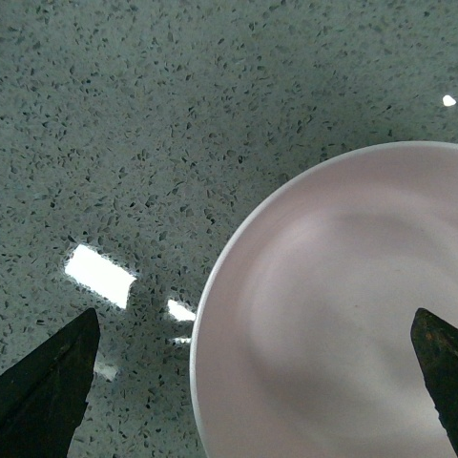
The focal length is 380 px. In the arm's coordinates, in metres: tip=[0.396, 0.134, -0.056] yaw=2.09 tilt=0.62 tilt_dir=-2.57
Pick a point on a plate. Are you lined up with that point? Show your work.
Plate: at (391, 229)
Where the gripper would land if lowered straight down: (242, 306)
Gap right in the picture ≈ 0.054 m
Gap up in the picture ≈ 0.029 m
Picture right, in the arm's axes = (cos(yaw), sin(yaw)) = (cos(2.09), sin(2.09)) = (-0.496, 0.868)
Picture up, in the arm's axes = (-sin(yaw), cos(yaw)) = (-0.868, -0.496)
Move = gap right · picture right + gap up · picture up = 0.054 · (-0.496, 0.868) + 0.029 · (-0.868, -0.496) = (-0.052, 0.032) m
Goal = tip + move = (0.396, 0.134) + (-0.052, 0.032) = (0.344, 0.166) m
Distance to move = √((-0.052)² + 0.032²) = 0.061 m
Lined up (within 0.02 m)? 0.061 ≥ 0.02, so no
